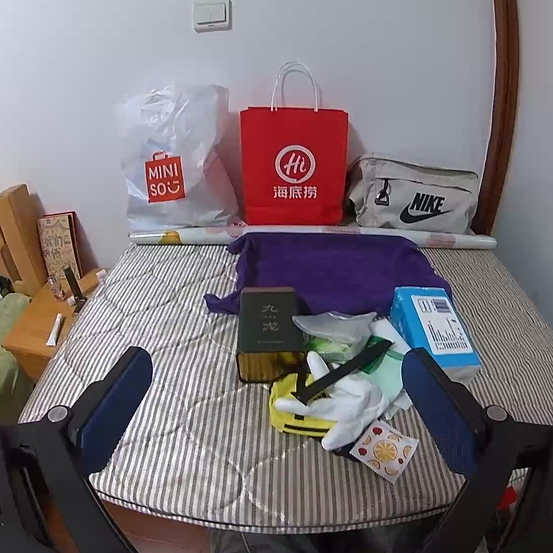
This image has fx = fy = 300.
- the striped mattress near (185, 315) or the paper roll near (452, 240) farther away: paper roll
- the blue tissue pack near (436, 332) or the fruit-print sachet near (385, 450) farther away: blue tissue pack
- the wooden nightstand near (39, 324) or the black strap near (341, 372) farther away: wooden nightstand
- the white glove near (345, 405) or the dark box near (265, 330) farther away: dark box
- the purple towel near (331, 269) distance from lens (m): 0.557
